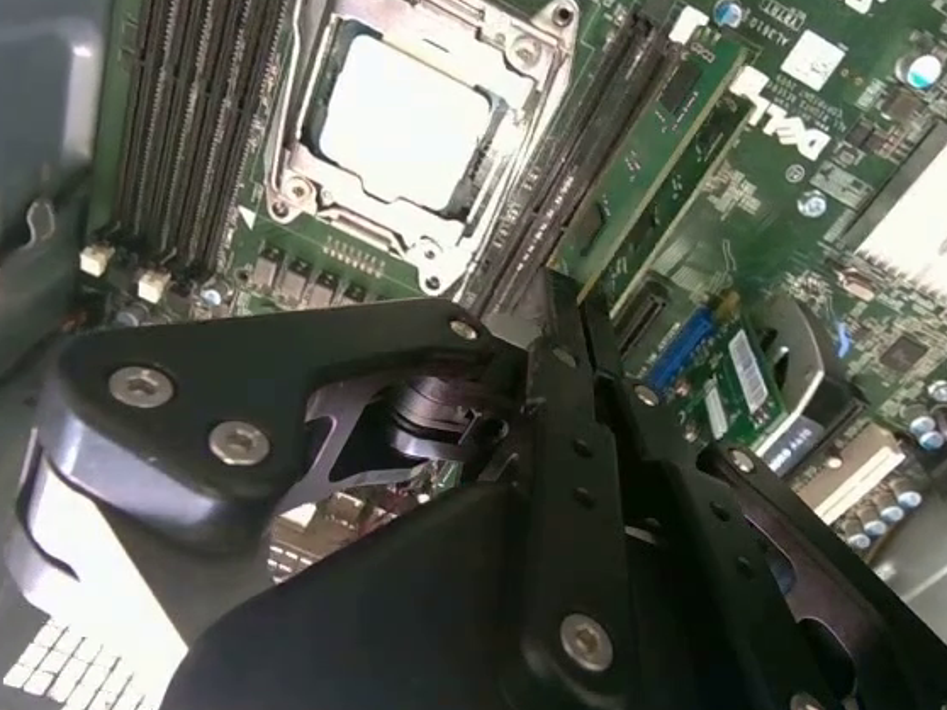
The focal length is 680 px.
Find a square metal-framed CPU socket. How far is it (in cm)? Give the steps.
Position in the image: (423, 95)
Endpoints: (284, 87), (533, 155)
Size in pixels = √((533 − 284)² + (155 − 87)²) = 258 px
Physical size ≈ 7.6 cm
Depth = focal length × physical size / size in pixels = 680 × 7.6 / 258 = 20.0 cm
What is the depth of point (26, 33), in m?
0.17
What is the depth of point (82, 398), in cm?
6.9
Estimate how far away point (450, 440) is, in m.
0.12
